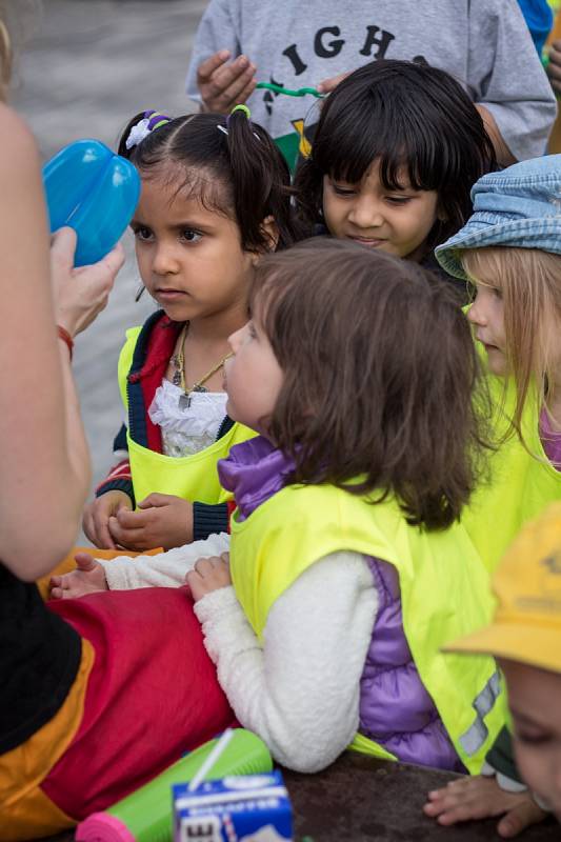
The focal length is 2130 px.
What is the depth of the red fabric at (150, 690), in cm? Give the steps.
Edge pixels: (109, 591), (109, 806)
Real span ≈ 14.1 cm
Apparent span = 806 - 591 = 215 px
Distance = focal length * real span / apparent span = 2130 * 14.1 / 215 = 139.7 cm
